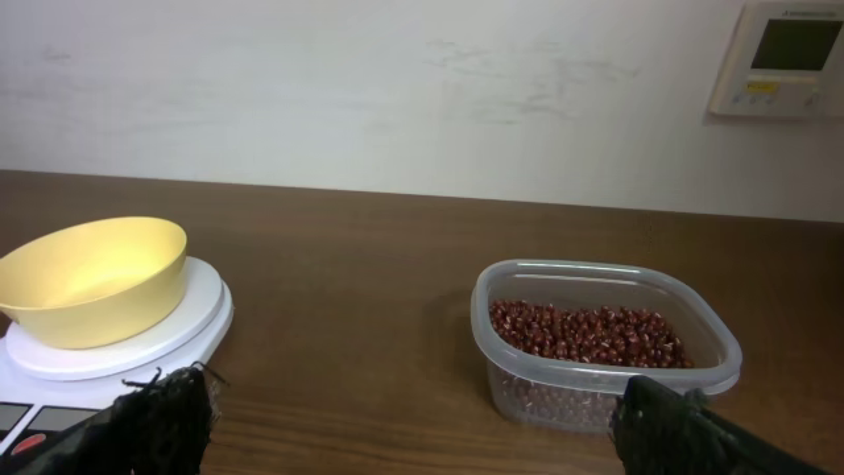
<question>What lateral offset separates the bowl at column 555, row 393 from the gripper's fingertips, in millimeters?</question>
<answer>82 millimeters to the right.</answer>
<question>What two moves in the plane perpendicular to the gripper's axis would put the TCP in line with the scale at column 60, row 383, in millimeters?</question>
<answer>234 millimeters to the left / 130 millimeters down.</answer>
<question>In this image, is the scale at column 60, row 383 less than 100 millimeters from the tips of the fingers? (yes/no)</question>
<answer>No.</answer>
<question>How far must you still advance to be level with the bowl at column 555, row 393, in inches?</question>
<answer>5 inches.</answer>
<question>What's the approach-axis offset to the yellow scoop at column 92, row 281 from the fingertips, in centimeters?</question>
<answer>22 centimeters.</answer>
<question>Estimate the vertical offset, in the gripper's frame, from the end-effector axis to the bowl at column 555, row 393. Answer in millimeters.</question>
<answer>121 millimeters down.</answer>
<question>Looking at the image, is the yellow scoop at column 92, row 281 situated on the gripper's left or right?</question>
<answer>Left.</answer>
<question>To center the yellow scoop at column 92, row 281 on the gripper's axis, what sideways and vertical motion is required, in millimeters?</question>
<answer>262 millimeters to the left / 102 millimeters down.</answer>
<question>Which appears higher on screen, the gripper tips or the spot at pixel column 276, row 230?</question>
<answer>The spot at pixel column 276, row 230.</answer>
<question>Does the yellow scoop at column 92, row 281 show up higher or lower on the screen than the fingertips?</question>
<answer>Higher.</answer>
